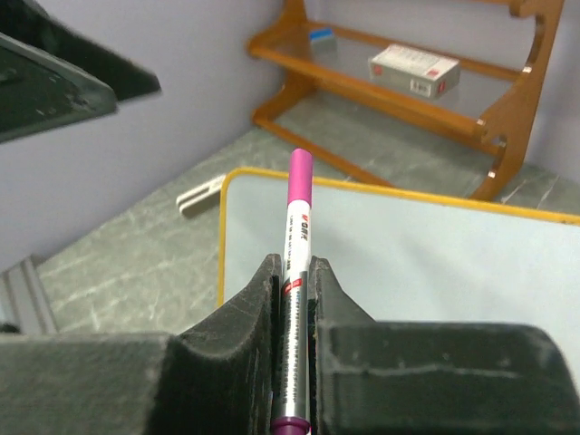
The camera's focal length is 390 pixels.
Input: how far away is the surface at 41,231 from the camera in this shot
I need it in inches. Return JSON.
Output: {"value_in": 28}
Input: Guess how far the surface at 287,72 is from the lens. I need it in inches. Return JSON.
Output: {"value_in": 33}
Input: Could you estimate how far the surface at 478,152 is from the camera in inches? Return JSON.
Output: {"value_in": 25}
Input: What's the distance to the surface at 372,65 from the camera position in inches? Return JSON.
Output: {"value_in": 22}
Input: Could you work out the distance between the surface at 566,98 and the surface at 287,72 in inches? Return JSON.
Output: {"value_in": 21}
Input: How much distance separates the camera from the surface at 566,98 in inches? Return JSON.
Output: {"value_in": 20}
